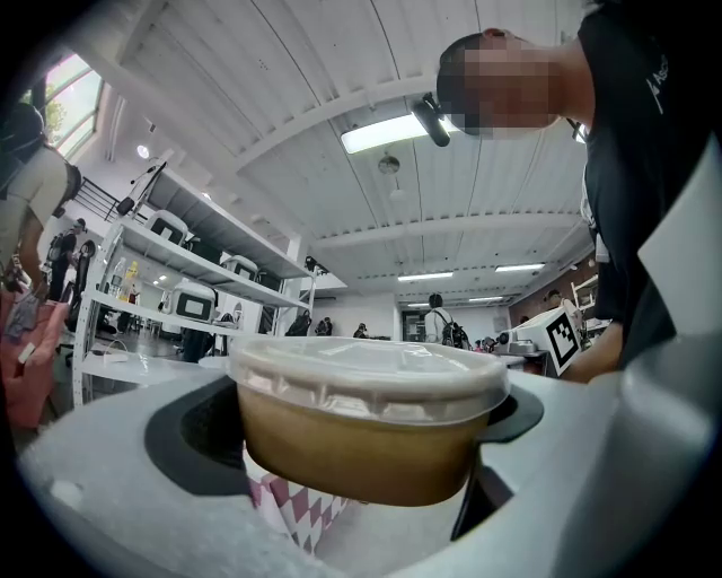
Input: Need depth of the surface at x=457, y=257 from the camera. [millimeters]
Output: 3696
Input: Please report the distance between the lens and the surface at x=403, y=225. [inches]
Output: 107.7
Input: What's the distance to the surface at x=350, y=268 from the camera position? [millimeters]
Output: 4468
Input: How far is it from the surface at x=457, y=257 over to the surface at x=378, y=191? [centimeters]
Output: 262.5
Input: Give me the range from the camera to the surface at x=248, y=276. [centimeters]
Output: 148.7
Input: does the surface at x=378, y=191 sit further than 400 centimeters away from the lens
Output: No
